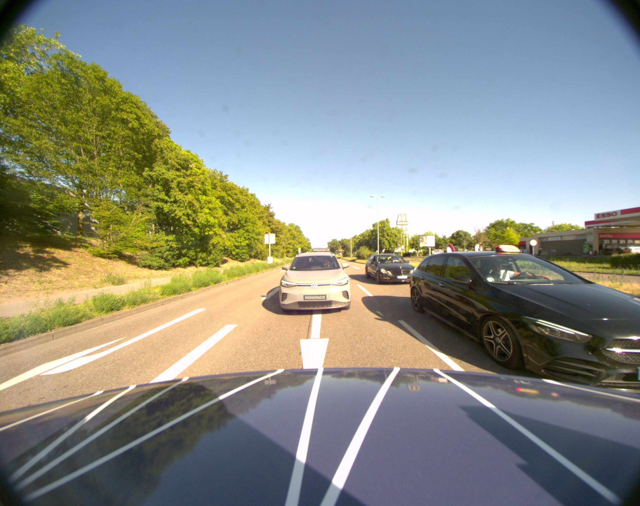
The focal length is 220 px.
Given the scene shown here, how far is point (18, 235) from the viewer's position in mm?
11042

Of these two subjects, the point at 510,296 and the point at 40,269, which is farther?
the point at 40,269

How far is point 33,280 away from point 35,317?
5.14 metres

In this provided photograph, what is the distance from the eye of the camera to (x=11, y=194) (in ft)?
30.5

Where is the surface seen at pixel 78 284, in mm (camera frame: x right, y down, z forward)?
(-10481, 1225, 9686)

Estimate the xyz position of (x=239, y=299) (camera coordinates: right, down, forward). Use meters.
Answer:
(-3.24, 1.73, 8.88)

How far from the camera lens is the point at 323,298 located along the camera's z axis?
5301 mm

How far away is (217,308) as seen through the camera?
744 cm

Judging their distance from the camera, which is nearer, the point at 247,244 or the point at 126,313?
the point at 126,313

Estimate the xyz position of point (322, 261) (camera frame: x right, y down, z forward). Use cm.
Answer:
(4, 19, 715)

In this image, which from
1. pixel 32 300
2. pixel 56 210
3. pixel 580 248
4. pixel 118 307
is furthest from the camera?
pixel 580 248

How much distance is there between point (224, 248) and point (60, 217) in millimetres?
10982

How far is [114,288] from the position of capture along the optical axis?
34.0 ft

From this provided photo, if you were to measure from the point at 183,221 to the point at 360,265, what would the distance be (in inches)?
771

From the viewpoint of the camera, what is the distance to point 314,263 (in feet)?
22.9

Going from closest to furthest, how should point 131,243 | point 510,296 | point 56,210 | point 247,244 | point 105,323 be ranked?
1. point 510,296
2. point 105,323
3. point 56,210
4. point 131,243
5. point 247,244

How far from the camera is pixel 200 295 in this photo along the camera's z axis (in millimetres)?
9905

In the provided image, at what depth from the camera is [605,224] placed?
32820 millimetres

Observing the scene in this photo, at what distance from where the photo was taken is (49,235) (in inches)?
433

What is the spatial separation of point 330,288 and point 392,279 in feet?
18.5

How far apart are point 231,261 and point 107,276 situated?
57.4ft

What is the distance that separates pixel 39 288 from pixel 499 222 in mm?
84819

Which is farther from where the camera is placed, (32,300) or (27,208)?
(27,208)
